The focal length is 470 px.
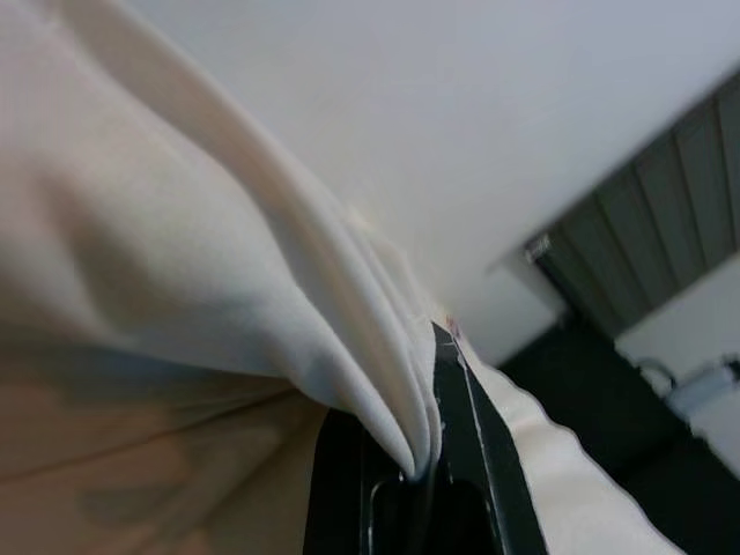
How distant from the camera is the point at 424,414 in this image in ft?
0.218

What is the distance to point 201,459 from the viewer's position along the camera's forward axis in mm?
93

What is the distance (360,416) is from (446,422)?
14 millimetres

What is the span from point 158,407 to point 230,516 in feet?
0.083

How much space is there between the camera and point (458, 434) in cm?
6.8

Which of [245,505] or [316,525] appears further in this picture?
[245,505]

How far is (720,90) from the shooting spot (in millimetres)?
1020

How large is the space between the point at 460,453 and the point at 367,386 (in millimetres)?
16

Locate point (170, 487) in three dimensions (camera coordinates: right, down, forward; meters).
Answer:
(-0.039, 0.041, 0.091)

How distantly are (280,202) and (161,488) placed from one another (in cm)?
6.2

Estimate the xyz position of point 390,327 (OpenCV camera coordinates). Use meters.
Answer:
(0.002, 0.007, 0.067)

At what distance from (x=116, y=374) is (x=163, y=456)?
2.0 centimetres

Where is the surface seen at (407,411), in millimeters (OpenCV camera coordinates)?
(5, 19, 66)

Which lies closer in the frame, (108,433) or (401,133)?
(108,433)

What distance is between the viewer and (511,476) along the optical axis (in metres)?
0.066

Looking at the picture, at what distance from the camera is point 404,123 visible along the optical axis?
0.872 m

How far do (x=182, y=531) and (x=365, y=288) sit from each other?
2.47 inches

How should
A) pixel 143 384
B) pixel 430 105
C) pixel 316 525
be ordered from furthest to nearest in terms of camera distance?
pixel 430 105 > pixel 143 384 > pixel 316 525

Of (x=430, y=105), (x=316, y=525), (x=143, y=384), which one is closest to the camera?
(x=316, y=525)

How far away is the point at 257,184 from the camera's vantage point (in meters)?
0.069

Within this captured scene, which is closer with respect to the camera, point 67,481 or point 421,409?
point 421,409

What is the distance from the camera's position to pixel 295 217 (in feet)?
0.224

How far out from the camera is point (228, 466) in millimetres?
94
